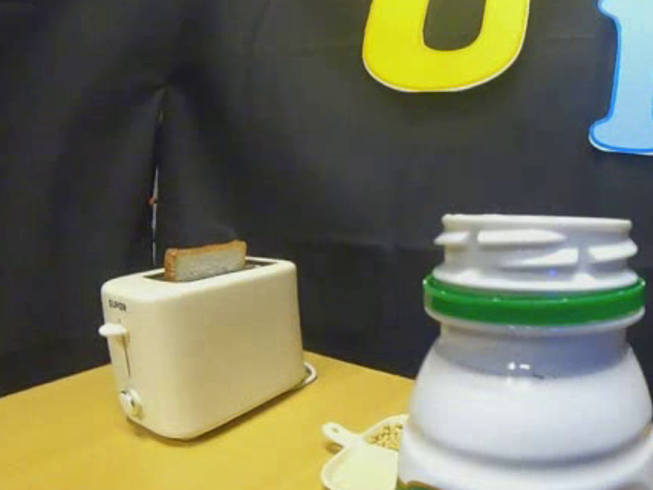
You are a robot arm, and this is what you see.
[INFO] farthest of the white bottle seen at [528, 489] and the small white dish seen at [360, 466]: the small white dish
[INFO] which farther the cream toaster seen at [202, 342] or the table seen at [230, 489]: the cream toaster
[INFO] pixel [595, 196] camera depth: 62.2 centimetres
